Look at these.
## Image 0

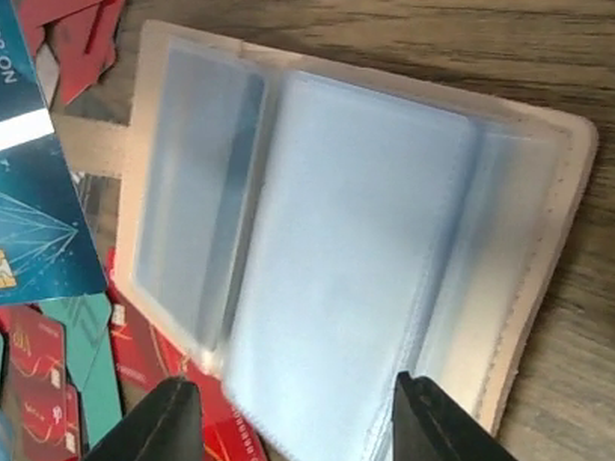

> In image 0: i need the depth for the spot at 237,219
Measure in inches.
approx. 6.6 inches
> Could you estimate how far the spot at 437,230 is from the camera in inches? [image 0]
approx. 4.8 inches
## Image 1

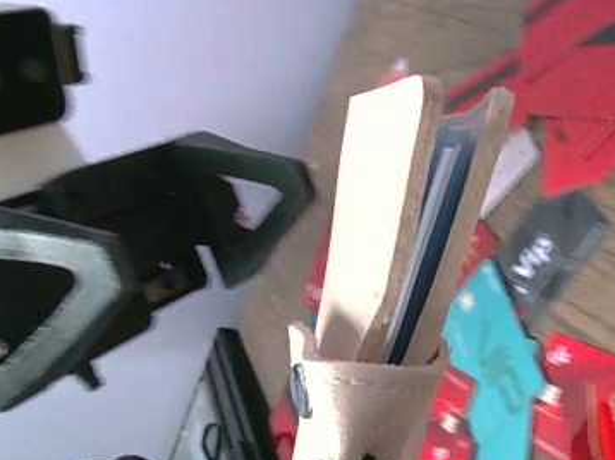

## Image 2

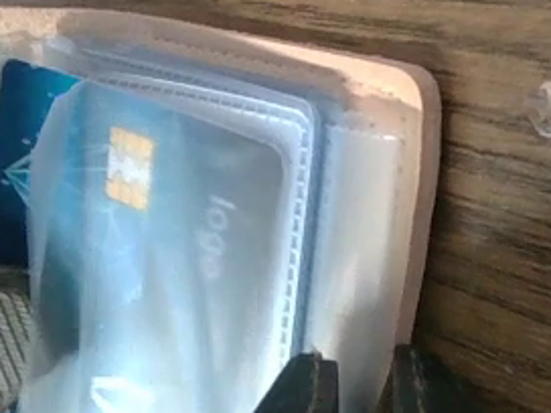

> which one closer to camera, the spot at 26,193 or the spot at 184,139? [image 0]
the spot at 26,193
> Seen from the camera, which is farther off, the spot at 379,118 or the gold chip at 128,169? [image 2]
the gold chip at 128,169
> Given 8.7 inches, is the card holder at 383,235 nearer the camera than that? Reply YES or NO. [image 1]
YES
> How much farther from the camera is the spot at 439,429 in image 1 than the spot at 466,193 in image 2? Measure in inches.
10.7 inches
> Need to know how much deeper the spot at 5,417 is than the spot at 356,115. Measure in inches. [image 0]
approx. 8.7 inches
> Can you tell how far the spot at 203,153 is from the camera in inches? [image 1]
approx. 10.2 inches
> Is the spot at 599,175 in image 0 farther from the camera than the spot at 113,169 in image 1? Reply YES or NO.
NO
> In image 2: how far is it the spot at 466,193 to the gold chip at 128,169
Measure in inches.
approx. 2.1 inches
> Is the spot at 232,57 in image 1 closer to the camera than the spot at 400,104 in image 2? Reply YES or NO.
NO
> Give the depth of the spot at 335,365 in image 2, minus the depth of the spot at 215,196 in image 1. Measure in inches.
-7.2 inches
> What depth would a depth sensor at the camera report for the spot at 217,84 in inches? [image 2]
approx. 4.2 inches
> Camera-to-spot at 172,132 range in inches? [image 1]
approx. 28.5 inches
